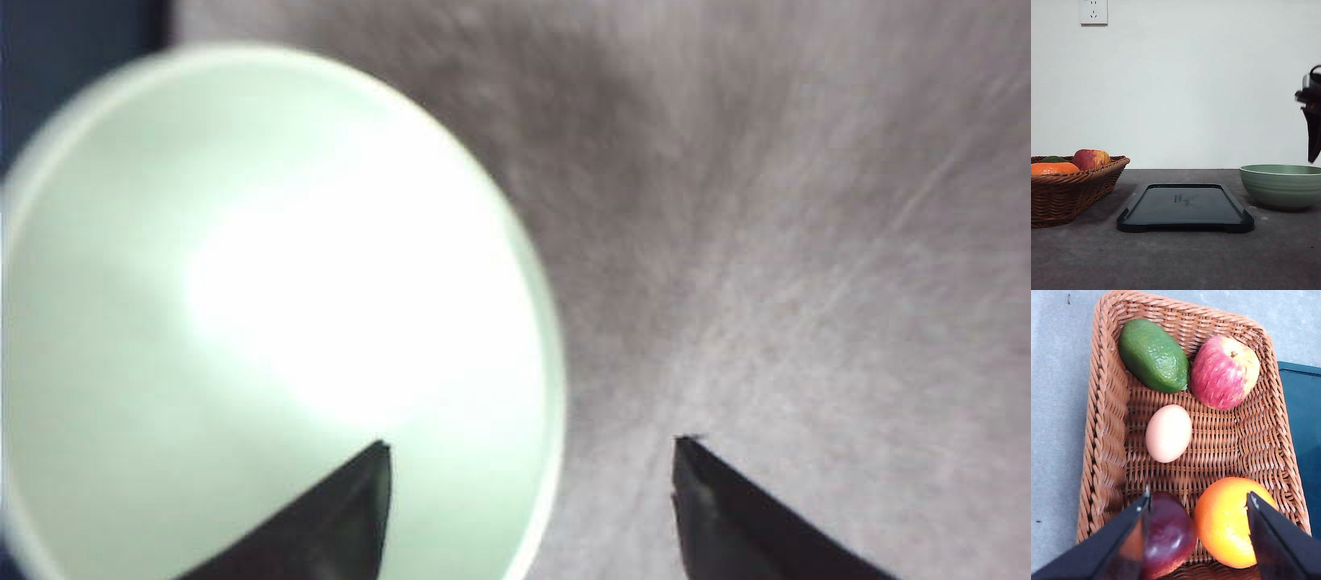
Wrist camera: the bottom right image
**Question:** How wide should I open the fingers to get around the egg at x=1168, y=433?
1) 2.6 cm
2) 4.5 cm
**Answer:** 2

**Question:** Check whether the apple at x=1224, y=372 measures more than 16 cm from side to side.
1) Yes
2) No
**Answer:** 2

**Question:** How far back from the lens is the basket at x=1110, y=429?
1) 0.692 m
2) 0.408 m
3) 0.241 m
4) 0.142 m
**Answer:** 3

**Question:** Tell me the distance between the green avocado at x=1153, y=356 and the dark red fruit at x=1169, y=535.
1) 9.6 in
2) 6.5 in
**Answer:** 2

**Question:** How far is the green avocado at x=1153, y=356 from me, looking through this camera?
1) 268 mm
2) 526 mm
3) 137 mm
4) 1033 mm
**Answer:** 1

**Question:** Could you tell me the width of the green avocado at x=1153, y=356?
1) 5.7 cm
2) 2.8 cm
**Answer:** 1

